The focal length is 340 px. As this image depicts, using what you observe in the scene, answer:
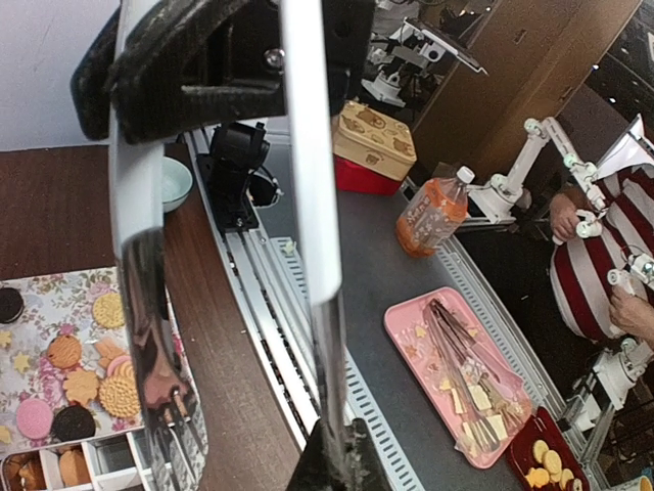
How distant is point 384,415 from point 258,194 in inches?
16.74

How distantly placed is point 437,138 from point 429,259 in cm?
232.9

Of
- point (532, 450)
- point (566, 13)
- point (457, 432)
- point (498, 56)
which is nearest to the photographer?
point (457, 432)

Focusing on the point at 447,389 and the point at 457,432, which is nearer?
the point at 457,432

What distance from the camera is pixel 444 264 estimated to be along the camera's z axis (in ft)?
2.361

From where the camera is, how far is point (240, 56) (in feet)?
0.296

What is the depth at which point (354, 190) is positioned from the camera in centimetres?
74.3

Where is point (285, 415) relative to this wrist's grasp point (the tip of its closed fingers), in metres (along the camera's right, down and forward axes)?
(-0.062, 0.138, 0.288)

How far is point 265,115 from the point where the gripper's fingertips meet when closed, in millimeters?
100

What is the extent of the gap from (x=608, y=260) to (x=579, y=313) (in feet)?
0.538

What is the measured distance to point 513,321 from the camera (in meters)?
0.712

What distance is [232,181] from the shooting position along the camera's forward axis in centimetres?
54.4

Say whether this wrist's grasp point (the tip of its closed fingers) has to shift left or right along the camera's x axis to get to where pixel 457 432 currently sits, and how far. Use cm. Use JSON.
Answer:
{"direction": "right", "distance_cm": 17.6}

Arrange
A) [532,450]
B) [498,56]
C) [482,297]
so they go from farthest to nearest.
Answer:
1. [498,56]
2. [482,297]
3. [532,450]

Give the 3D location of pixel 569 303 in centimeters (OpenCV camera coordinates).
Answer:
(63.8, 12.9, 79.0)

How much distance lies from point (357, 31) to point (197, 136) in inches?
24.84

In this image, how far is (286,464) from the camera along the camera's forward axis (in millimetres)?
341

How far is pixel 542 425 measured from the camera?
513mm

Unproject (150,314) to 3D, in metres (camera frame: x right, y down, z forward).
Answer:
(-0.046, 0.014, 0.076)

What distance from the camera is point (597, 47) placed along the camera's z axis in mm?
1801

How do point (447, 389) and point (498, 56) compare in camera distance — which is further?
point (498, 56)

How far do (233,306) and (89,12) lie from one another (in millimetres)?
533

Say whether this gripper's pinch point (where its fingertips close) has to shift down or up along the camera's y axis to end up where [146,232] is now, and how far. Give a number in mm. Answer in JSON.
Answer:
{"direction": "up", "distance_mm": 58}

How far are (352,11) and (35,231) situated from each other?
50.5 cm

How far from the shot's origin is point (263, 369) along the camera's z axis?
1.338 ft

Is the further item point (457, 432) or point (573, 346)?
point (573, 346)

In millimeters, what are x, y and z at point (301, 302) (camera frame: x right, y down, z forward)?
(-50, 68, 500)
